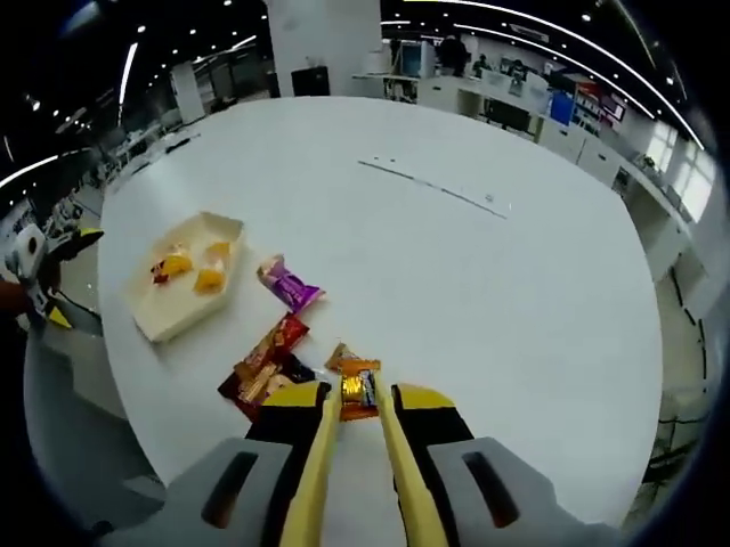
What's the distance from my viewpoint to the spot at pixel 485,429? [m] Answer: Its depth is about 0.163 m.
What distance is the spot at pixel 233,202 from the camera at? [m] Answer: Its depth is about 0.386 m.
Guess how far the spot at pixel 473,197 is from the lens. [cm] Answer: Somewhere near 35.9 cm.
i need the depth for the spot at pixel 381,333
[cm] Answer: Approximately 22.8 cm.
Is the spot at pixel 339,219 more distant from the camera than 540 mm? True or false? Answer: False
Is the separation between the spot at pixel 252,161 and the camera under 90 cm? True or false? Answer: True
